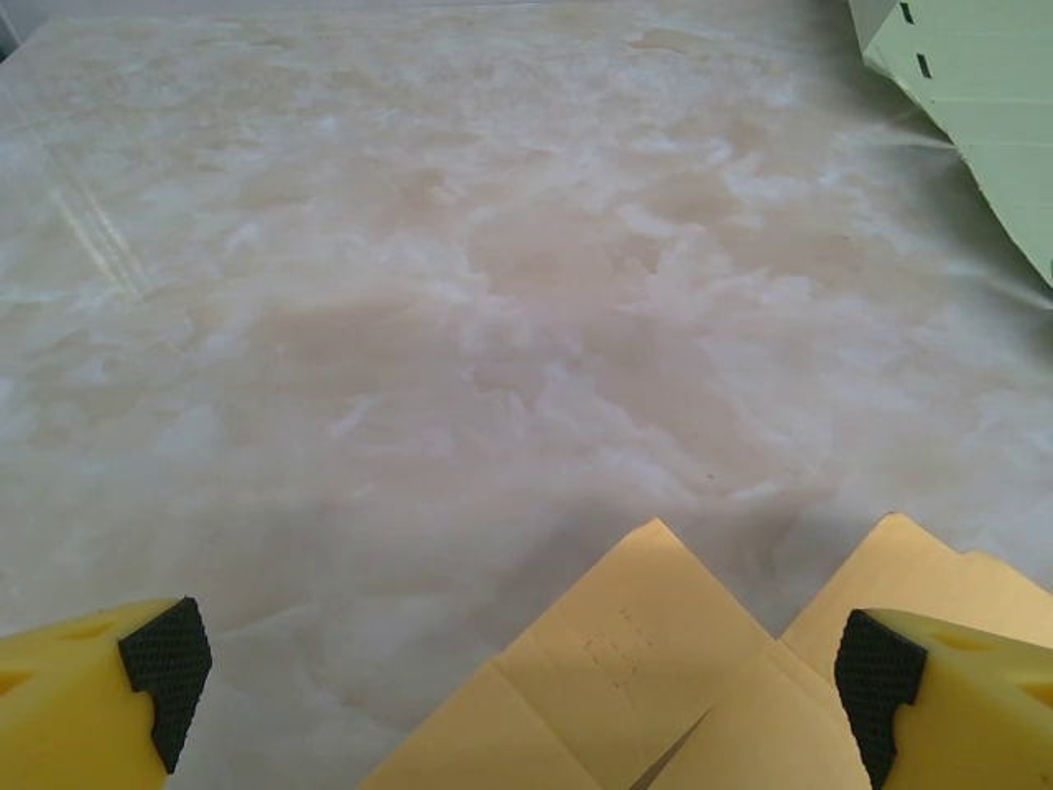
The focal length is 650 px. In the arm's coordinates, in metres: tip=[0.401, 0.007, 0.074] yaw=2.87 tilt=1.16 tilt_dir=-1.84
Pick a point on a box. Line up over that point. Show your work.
Box: at (645, 682)
Spot straight below the gripper: (518, 716)
Error right in the picture: about 0.025 m
Error up in the picture: about 0.006 m
Picture right, in the arm's axes = (cos(yaw), sin(yaw)) = (cos(2.87), sin(2.87)) = (-0.963, 0.268)
Picture up, in the arm's axes = (-sin(yaw), cos(yaw)) = (-0.268, -0.963)
Move = error right * picture right + error up * picture up = 0.025 * (-0.963, 0.268) + 0.006 * (-0.268, -0.963) = (-0.026, 0.001) m
New position = tip + move = (0.401, 0.007) + (-0.026, 0.001) = (0.375, 0.008) m
Length of the move = sqrt((-0.026)^2 + 0.001^2) = 0.026 m
Lined up before moving (within 0.02 m)? 0.026 >= 0.02, so no
